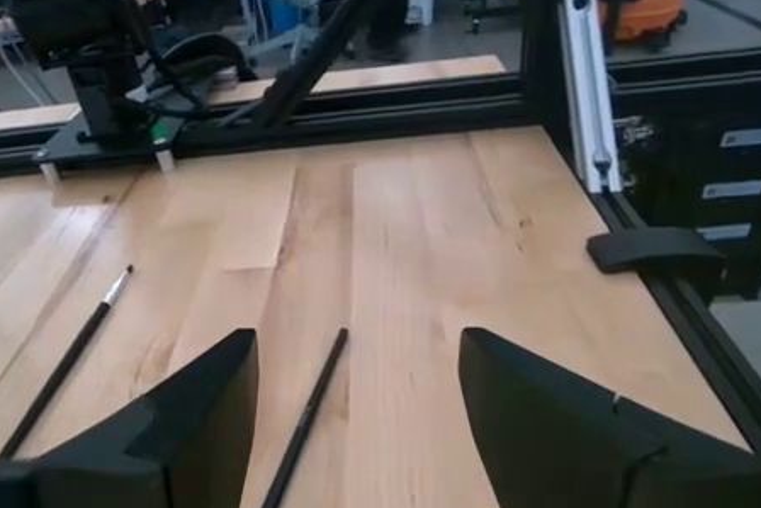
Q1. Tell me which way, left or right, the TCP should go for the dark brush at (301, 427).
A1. Left.

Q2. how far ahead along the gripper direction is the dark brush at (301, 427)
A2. 10.0 cm.

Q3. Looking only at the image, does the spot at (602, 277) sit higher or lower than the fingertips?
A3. Higher.

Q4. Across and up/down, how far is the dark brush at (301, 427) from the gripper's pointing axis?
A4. Left: 1.6 cm; down: 9.1 cm.

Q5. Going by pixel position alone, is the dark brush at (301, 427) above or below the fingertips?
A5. Below.

